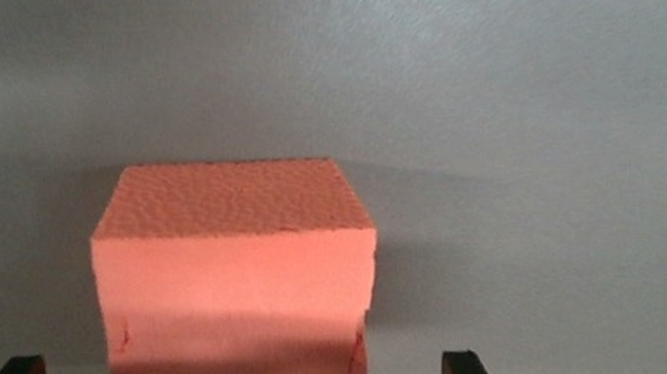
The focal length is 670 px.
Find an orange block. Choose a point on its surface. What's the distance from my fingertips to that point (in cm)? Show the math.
Where the fingertips would meet: at (246, 366), depth ≈ 16.4 cm
Orange block: at (234, 267), depth ≈ 13.8 cm
Forward = object depth - fingertip depth = 13.8 - 16.4 = -2.6 cm
Right of the fingertips ≈ -0.1 cm
Down from the fingertips ≈ -3.0 cm
Straight-line distance = √(forward² + right² + down²) = √((-2.6)² + (-0.1)² + (-3.0)²) = 4.0 cm
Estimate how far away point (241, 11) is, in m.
0.184
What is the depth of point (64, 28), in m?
0.180
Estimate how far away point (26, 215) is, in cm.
18.9
